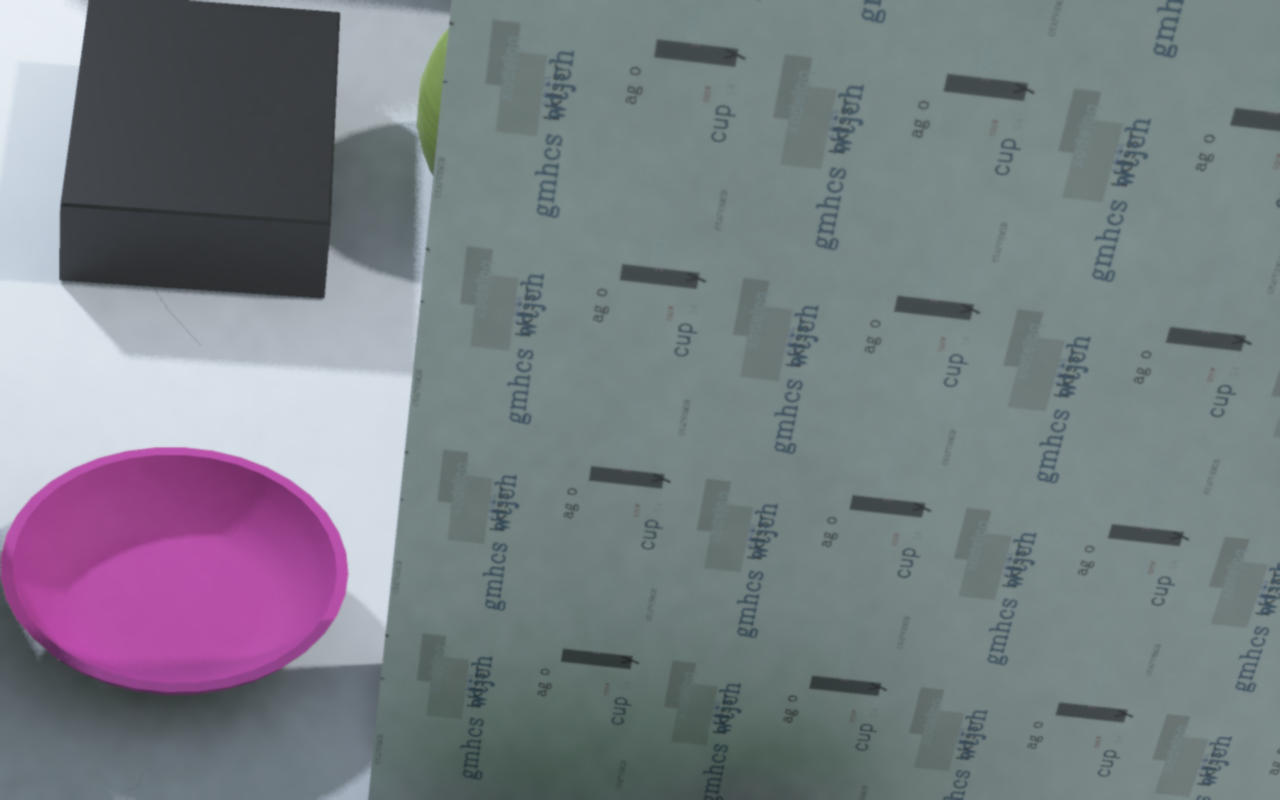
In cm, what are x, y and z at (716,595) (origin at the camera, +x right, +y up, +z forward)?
(1.7, -4.4, 79.0)

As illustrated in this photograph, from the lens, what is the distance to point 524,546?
0.782 meters

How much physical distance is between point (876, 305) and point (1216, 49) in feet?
0.305

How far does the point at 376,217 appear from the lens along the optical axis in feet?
3.335

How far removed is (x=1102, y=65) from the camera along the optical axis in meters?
0.688

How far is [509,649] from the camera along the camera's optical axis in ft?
2.639

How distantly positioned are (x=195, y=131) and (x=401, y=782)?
23.9cm

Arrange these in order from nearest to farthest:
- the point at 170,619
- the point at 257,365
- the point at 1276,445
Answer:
the point at 1276,445 < the point at 170,619 < the point at 257,365

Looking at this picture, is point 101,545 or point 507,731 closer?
point 507,731

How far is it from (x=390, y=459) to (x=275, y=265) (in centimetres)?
7.3

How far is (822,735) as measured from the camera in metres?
0.820

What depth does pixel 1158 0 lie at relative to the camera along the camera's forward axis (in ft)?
2.223

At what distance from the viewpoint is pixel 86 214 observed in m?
0.962

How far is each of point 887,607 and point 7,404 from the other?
275mm

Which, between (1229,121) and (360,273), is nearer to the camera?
(1229,121)

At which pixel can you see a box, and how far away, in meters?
(202, 148), 0.985 meters

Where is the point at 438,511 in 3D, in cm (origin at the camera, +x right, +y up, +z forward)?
(-4.5, -2.5, 77.6)

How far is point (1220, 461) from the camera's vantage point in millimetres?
758
